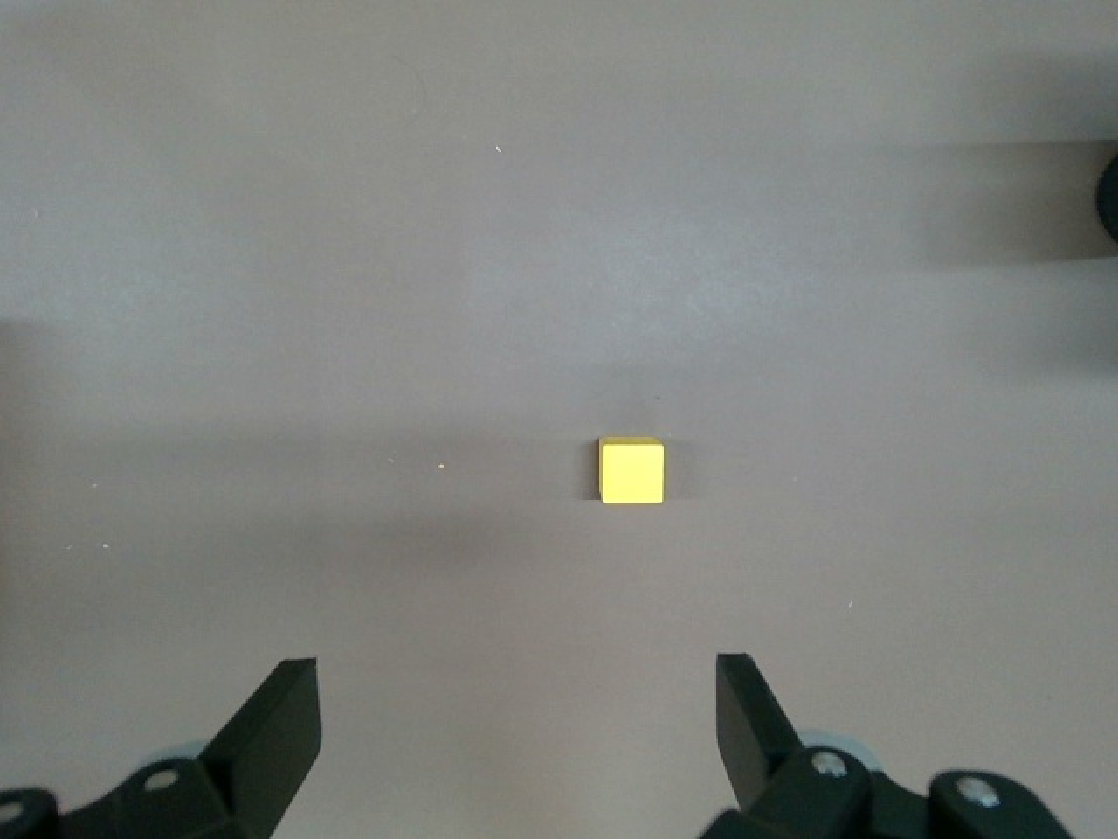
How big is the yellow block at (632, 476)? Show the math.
Physical span ~ 5.3 cm
Edges: (632, 437), (632, 502)
Span in the image = 502 - 437 = 65 px
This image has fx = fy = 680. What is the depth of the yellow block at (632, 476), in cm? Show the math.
Distance from the camera = focal length * physical span / span in the image = 680 * 5.3 / 65 = 55.4 cm
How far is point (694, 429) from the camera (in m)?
0.599
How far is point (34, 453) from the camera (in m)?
0.598
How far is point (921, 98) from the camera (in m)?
0.566
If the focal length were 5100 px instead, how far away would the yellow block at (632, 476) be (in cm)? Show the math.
Distance from the camera = focal length * physical span / span in the image = 5100 * 5.3 / 65 = 415.8 cm
